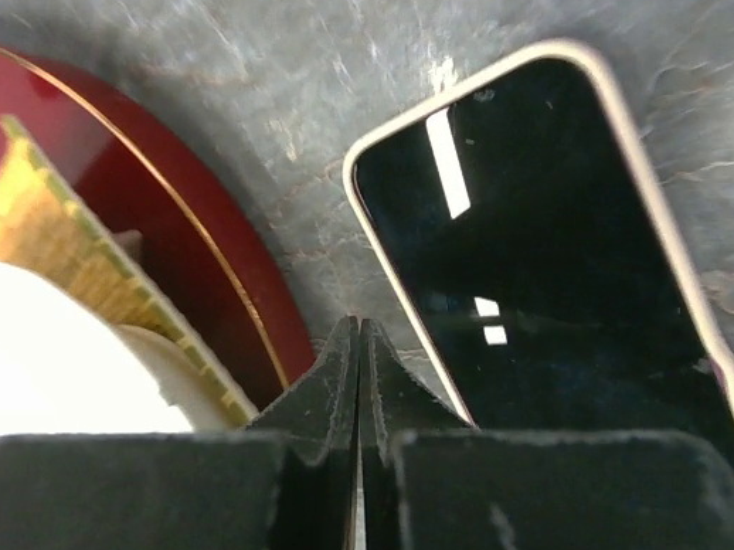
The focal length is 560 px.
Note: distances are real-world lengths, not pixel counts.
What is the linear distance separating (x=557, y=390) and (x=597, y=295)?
3.2 centimetres

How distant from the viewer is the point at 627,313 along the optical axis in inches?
5.32

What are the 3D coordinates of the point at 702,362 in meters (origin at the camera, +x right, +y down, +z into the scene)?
(0.080, 0.021, 0.132)

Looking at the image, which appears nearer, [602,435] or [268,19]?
[602,435]

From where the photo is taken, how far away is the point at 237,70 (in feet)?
0.574

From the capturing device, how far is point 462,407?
0.571 feet

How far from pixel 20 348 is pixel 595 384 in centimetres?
21.7

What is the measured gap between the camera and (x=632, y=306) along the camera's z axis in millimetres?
134

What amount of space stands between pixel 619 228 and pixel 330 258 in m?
0.094

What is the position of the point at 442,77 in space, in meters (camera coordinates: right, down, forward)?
(0.020, -0.052, 0.145)

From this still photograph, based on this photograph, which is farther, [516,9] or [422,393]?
[516,9]

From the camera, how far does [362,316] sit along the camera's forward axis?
0.194 meters

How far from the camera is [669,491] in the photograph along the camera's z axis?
33 millimetres

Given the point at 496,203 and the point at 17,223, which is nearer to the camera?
the point at 496,203

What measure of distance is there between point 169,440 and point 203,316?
0.202 m

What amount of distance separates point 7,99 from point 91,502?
0.256m

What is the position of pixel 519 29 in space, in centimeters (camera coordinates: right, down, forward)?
(3.7, -6.0, 13.1)

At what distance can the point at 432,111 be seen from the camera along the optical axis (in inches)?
5.39

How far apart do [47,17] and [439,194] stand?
6.77 inches

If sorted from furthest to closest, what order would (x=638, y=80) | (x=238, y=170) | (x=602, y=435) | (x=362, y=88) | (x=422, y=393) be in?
(x=238, y=170)
(x=362, y=88)
(x=638, y=80)
(x=422, y=393)
(x=602, y=435)

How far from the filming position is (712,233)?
13.0 cm

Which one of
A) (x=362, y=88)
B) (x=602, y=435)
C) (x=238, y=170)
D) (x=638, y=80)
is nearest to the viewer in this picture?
(x=602, y=435)

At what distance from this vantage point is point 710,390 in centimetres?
13.5
